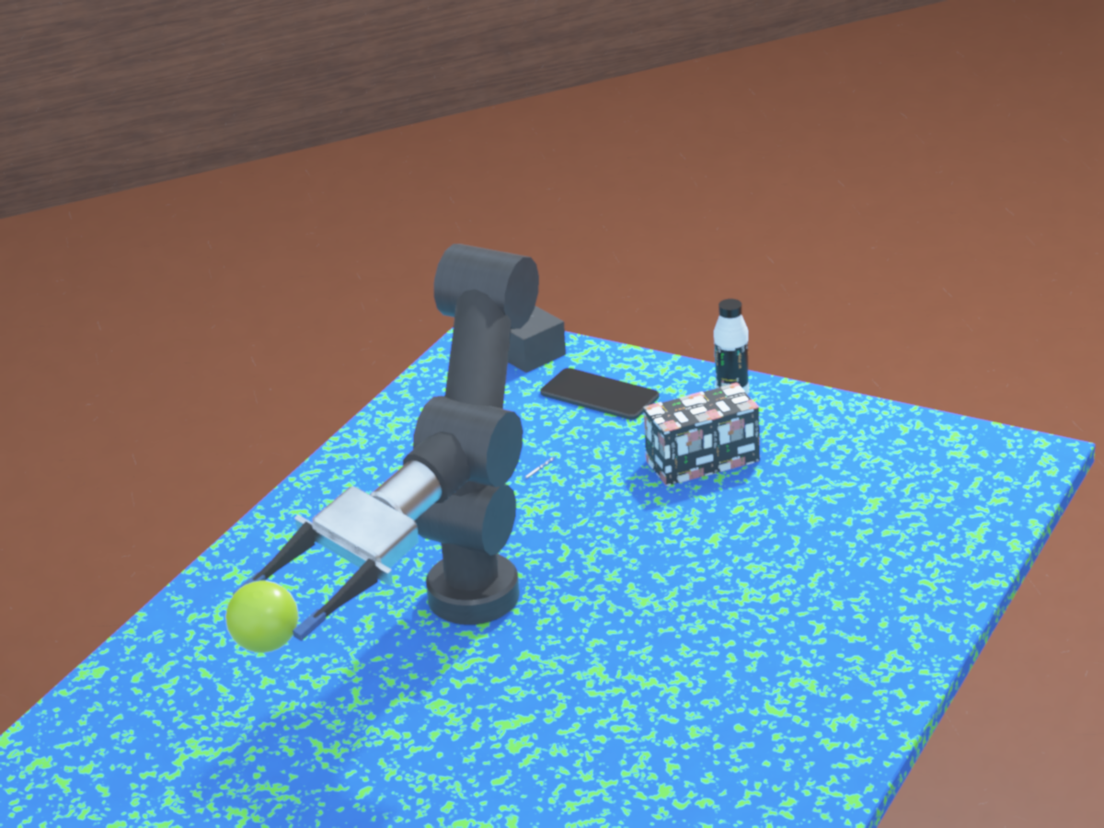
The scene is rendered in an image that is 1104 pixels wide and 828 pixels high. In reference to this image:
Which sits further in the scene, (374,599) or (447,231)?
(447,231)

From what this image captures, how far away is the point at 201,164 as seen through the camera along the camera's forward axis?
17.101 feet

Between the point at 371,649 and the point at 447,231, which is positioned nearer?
the point at 371,649

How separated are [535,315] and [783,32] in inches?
110.75

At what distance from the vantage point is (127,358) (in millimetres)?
4497

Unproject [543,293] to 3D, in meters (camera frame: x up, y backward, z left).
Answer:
(0.248, -4.621, 0.018)

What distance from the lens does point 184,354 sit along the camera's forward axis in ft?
14.75

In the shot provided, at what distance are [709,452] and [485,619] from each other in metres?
0.40

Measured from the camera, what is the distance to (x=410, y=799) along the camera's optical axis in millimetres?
2315

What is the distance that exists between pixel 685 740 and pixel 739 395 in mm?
574

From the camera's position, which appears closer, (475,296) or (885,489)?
(475,296)

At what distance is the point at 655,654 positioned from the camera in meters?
2.50

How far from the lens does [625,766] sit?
233.8cm

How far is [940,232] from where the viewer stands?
474.1 centimetres

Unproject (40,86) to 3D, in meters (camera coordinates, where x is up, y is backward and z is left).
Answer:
(0.722, -4.971, 1.130)

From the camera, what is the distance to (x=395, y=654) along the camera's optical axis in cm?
252.5

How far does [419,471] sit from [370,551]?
0.11m
